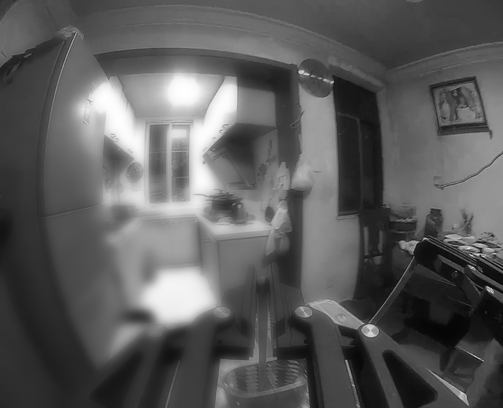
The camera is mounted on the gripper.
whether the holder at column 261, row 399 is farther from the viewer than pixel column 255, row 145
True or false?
False.
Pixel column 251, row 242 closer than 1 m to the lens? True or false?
False.
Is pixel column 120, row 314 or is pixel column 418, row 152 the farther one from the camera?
Pixel column 418, row 152.
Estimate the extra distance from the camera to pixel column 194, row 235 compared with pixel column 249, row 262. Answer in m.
About 1.23 m.
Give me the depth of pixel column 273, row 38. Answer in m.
About 1.40 m.
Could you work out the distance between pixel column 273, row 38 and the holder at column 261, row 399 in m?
About 2.04 m.
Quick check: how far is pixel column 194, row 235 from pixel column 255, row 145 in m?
About 1.54 m.
